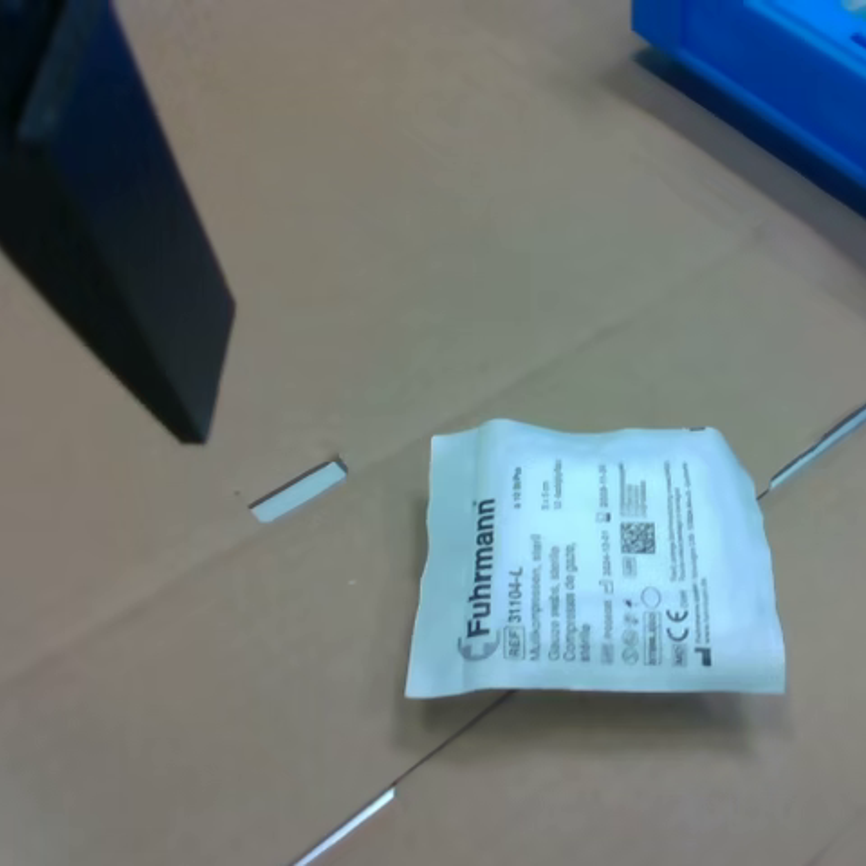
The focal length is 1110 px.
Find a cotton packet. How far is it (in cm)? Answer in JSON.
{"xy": [598, 561], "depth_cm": 26.5}
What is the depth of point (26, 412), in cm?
30.4
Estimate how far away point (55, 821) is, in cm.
23.7
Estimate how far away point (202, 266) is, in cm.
11.4
